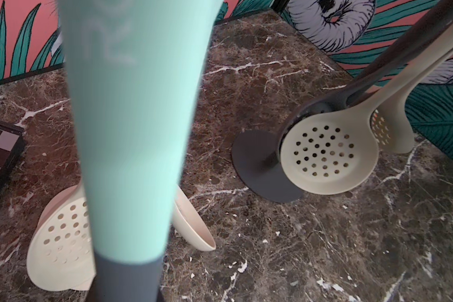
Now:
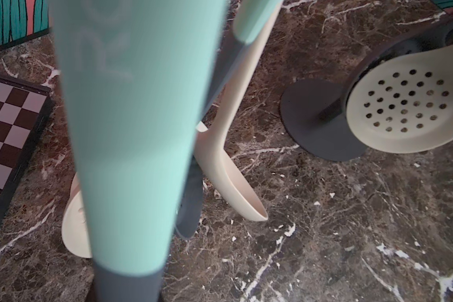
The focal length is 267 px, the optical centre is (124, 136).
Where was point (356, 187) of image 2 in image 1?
[297, 226]
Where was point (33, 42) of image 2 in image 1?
[9, 85]
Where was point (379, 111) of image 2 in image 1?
[306, 159]
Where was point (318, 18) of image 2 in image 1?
[261, 80]
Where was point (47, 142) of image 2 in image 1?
[16, 180]
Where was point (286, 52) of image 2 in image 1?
[236, 107]
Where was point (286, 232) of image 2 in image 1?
[239, 269]
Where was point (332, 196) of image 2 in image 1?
[277, 234]
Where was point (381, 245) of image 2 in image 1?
[320, 280]
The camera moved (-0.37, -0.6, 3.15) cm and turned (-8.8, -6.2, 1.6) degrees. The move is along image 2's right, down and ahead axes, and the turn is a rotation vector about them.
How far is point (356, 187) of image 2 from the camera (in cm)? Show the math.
Match in image 1: (297, 226)
Lens distortion: small, but non-square pixels can throw off triangulation
Estimated depth ≈ 38.2 cm
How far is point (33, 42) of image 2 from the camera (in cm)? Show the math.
Match in image 1: (9, 85)
Lens distortion: small, but non-square pixels can throw off triangulation
Estimated depth ≈ 48.5 cm
